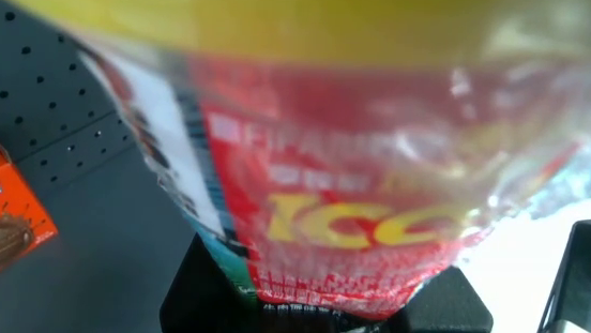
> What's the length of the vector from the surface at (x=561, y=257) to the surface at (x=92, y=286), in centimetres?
65.8 cm.
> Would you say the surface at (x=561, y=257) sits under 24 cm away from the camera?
No.
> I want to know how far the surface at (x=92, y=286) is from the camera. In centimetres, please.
27.1 cm.
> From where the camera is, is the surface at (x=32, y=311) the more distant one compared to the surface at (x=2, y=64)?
Yes.
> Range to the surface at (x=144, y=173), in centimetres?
34.3 cm.
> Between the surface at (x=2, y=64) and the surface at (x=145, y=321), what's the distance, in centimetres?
20.8 cm.
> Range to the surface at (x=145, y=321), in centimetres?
26.7 cm.
